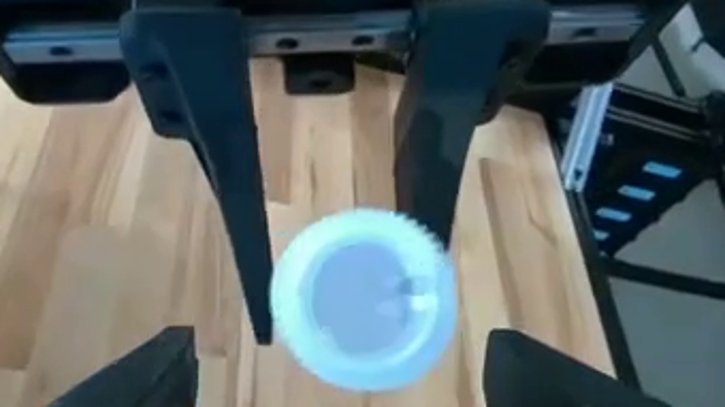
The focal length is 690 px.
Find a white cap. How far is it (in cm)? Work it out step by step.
Position in the image: (361, 288)
Edge pixels: (271, 300), (455, 300)
Size in pixels = 455 − 271 = 184 px
Actual size ≈ 2.9 cm
Distance from the camera = focal length × actual size / size in pixels = 690 × 2.9 / 184 = 10.9 cm
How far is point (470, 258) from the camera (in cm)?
59.4
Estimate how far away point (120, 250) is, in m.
0.49
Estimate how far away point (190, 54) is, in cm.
16.4
